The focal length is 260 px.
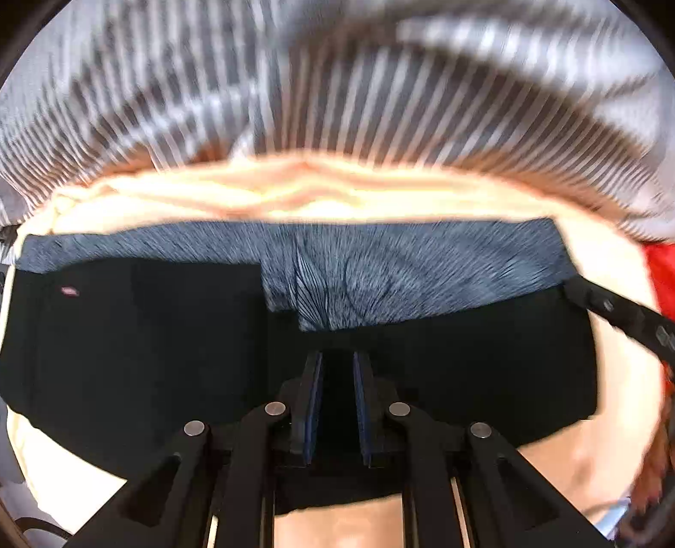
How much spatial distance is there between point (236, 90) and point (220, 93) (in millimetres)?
13

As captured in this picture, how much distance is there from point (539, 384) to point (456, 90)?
228 millimetres

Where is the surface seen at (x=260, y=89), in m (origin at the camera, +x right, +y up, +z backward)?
(-0.055, 0.133, -0.150)

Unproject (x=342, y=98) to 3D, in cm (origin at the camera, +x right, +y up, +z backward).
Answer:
(0.3, 12.8, -16.1)

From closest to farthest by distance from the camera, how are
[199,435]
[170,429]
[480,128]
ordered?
[199,435] → [170,429] → [480,128]

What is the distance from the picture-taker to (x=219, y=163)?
0.20 m

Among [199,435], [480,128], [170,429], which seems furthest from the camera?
[480,128]

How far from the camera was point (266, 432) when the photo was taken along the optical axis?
0.07 meters

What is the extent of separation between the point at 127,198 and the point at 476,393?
12.95 inches

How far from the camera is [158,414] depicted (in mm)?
114

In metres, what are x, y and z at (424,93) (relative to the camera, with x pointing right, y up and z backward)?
(0.062, 0.132, -0.152)

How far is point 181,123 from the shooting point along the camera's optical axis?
158 mm

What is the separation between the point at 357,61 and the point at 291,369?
202mm

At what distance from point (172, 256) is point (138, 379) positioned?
0.284 ft

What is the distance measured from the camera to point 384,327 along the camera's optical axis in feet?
0.51

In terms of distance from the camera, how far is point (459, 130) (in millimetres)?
174

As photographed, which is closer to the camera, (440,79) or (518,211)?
(440,79)

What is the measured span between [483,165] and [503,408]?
0.20 meters

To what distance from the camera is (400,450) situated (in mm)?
65

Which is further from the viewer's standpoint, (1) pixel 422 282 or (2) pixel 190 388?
(1) pixel 422 282

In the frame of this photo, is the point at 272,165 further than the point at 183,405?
Yes

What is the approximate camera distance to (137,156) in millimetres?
171

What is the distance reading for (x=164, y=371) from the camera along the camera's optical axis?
0.12m
